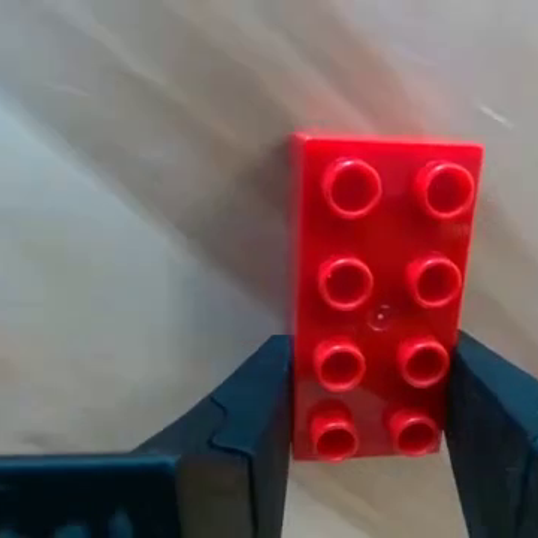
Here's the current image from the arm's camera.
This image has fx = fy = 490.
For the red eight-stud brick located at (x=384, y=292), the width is 1.1 inches.
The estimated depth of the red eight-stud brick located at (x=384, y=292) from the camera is 3.3 inches.
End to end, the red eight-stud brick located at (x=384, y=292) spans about 2.3 inches.
